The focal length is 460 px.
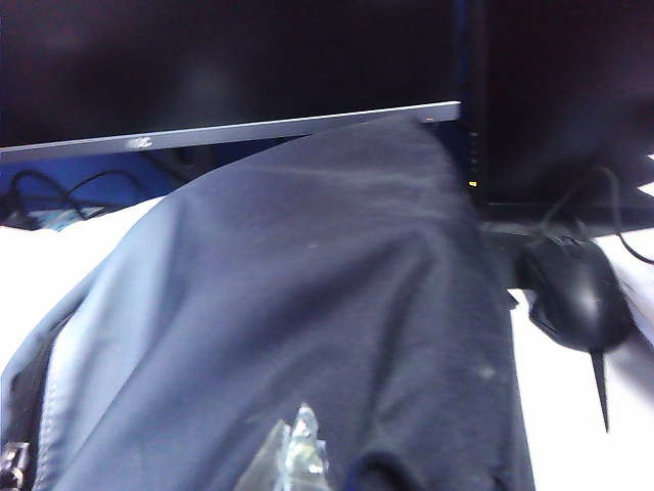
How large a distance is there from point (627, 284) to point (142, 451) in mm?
351

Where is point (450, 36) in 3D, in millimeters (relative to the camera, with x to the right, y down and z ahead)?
(101, -179, 403)

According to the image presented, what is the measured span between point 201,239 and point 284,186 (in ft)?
0.160

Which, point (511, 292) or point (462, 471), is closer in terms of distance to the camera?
point (462, 471)

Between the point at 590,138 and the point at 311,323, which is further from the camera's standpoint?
the point at 590,138

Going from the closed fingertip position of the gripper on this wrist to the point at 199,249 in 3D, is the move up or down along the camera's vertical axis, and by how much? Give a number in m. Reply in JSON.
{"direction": "up", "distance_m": 0.035}

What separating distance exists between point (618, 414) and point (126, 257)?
1.008 feet

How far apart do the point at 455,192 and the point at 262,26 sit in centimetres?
28.5

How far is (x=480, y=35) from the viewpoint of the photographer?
16.29 inches

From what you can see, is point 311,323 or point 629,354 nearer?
point 311,323

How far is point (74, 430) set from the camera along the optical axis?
0.193 m

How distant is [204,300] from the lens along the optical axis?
17.9 centimetres

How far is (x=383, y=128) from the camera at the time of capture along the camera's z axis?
30.2 centimetres

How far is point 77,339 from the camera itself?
0.693ft

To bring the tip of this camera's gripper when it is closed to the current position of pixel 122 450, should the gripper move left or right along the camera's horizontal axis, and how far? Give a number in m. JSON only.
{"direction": "left", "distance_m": 0.064}

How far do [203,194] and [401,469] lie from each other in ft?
0.573

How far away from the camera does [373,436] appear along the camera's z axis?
0.111 m

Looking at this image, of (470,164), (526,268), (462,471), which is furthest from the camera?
(470,164)

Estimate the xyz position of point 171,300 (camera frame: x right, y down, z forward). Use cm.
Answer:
(-6.8, 2.4, 19.5)

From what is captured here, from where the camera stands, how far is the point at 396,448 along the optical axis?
0.356 ft

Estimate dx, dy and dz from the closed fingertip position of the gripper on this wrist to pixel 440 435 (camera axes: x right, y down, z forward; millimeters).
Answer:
(35, 9, 18)

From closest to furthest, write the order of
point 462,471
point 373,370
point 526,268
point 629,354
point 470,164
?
point 462,471 < point 373,370 < point 629,354 < point 526,268 < point 470,164

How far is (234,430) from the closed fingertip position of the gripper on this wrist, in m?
0.064

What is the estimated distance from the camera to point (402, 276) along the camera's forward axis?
15.5 centimetres

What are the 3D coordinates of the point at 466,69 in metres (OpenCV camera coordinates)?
(0.124, -0.163, 0.434)

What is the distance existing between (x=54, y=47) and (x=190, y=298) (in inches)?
14.91

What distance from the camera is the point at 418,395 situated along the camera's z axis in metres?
0.119
